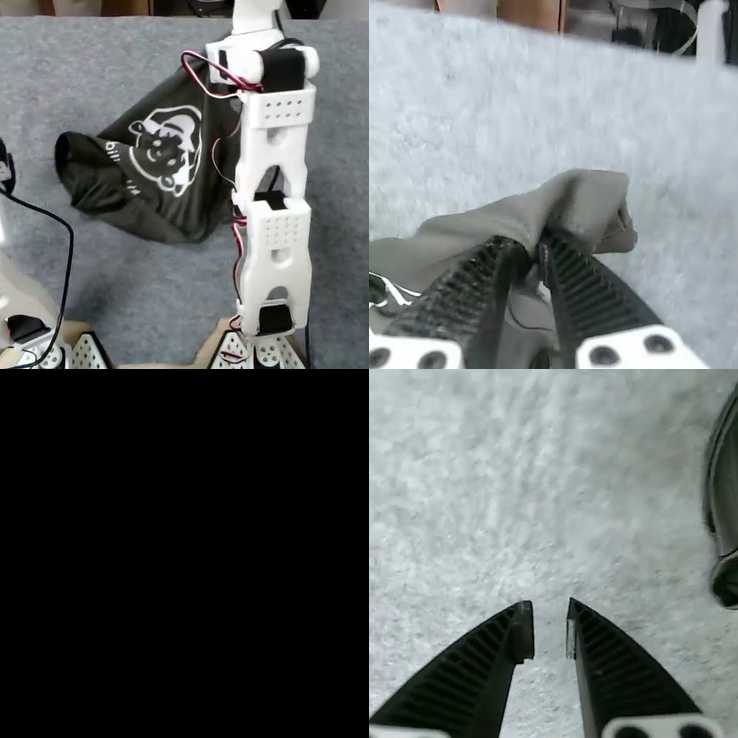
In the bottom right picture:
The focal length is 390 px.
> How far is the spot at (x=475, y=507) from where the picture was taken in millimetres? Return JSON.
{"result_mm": 174}
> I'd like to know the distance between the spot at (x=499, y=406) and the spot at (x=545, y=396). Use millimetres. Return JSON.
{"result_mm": 19}
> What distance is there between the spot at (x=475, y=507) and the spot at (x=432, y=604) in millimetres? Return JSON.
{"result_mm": 61}
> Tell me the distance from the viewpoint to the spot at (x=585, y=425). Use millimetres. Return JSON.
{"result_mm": 157}
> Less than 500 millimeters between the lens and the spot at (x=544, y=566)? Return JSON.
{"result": true}
